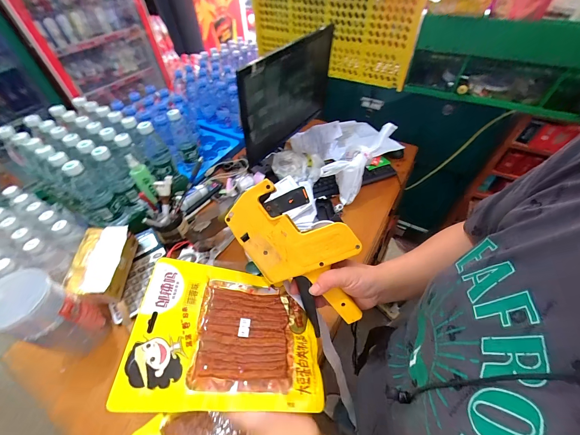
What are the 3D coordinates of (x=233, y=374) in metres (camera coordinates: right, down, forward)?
(-0.064, 0.177, 0.291)

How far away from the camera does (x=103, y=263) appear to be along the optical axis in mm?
563

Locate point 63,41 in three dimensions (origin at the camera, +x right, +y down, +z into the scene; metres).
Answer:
(-1.338, -1.037, 1.526)

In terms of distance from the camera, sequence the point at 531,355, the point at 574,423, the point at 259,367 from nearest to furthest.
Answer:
1. the point at 574,423
2. the point at 531,355
3. the point at 259,367

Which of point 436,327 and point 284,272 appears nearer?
point 436,327

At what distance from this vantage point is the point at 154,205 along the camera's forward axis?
2.109ft

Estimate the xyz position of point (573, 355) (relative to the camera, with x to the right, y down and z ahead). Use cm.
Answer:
(16.9, 8.2, 15.5)

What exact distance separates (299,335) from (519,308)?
229 mm

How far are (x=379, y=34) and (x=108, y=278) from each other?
1.066 meters

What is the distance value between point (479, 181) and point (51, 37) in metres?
2.348

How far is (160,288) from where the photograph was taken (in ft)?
1.039

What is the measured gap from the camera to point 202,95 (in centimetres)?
101.1

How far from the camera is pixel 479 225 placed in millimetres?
348

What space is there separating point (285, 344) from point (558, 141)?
1.111 metres

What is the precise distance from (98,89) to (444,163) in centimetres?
216.2

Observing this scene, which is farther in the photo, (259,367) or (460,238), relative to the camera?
(460,238)

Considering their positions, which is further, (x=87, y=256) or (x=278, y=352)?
(x=87, y=256)

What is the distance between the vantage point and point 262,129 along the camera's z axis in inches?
29.59

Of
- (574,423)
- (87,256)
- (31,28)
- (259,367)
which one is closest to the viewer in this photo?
(574,423)

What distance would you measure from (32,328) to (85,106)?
0.634 m

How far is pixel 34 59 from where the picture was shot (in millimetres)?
1415

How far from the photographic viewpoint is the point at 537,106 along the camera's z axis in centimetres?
79.3

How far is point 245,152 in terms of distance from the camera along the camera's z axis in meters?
0.922
